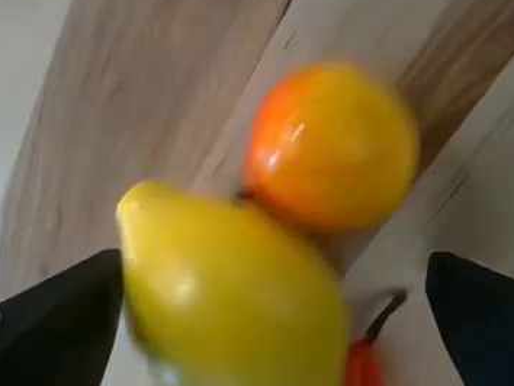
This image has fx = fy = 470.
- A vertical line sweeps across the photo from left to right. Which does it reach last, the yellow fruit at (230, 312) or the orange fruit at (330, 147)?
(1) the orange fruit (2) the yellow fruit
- 1
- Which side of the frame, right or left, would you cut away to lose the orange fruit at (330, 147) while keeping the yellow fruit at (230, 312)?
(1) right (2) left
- 1
